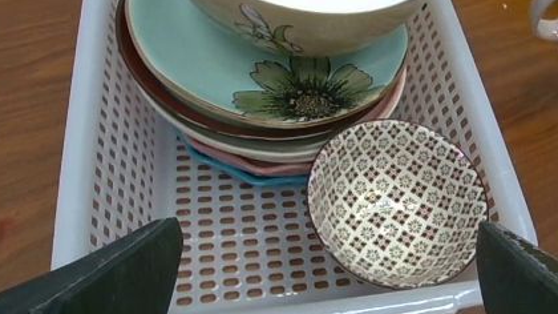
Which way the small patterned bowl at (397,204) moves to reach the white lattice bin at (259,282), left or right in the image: left.
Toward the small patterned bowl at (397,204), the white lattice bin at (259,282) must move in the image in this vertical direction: up.
